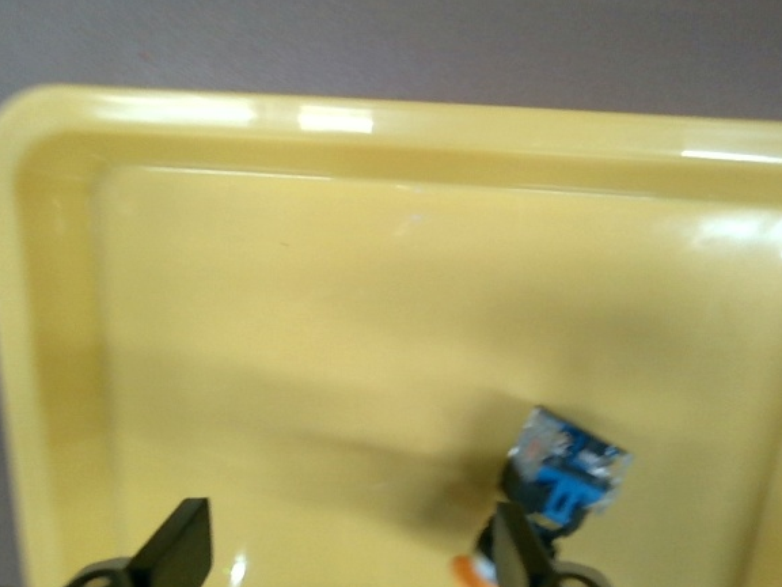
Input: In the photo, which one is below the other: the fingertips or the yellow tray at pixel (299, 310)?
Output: the fingertips
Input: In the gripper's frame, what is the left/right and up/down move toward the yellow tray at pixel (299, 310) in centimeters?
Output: 2.6 left; 6.0 up
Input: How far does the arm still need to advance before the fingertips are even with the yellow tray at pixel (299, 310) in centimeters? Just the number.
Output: 5.8
